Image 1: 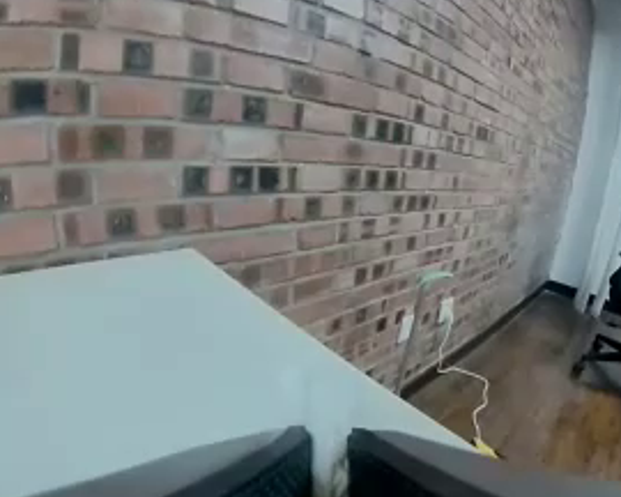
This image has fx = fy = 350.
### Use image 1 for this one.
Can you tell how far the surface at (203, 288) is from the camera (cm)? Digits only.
41.8

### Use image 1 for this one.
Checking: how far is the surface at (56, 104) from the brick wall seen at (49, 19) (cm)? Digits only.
11.1

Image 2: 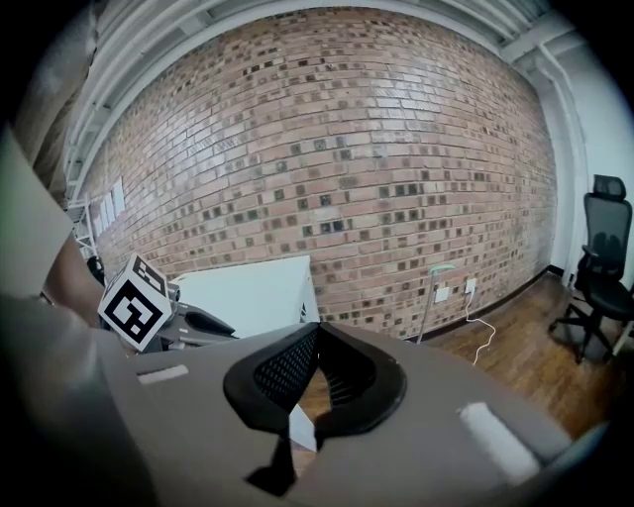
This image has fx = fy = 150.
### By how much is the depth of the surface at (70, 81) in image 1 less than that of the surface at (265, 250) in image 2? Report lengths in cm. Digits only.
30.8

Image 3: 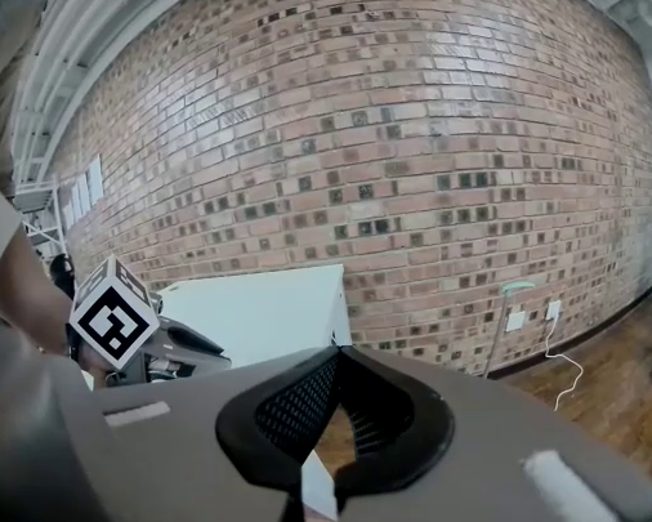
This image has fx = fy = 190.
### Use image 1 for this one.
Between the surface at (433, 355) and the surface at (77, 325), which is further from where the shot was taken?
surface at (433, 355)

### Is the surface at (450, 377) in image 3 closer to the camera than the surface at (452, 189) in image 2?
yes

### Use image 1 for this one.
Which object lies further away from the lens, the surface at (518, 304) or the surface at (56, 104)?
surface at (518, 304)

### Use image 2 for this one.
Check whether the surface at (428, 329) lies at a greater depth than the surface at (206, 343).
yes

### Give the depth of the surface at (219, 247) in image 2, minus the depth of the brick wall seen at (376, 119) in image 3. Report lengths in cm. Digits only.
17.7

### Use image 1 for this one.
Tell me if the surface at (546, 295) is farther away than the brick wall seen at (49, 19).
yes

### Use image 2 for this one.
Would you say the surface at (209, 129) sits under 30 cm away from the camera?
no

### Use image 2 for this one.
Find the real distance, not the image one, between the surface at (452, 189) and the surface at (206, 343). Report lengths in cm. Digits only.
101.1

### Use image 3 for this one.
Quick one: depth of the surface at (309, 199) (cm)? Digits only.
62.7

